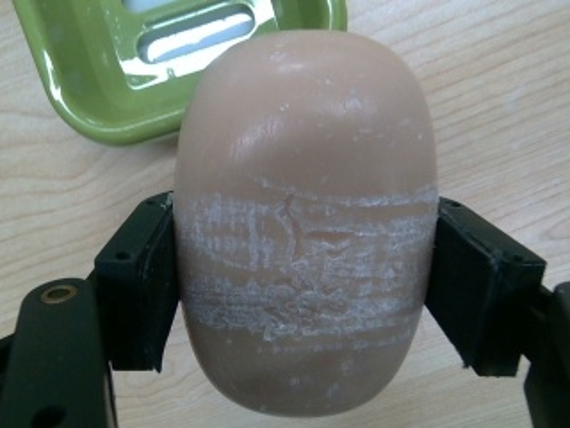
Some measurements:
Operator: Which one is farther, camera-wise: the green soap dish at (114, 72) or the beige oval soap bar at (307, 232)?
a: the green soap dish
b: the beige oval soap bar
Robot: a
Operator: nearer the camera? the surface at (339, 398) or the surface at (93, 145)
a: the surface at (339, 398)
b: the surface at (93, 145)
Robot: a
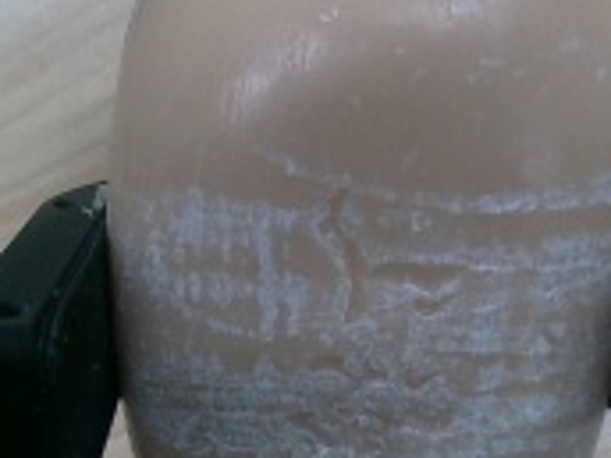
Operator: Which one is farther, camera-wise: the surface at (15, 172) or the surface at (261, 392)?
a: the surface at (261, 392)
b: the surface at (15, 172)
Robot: b
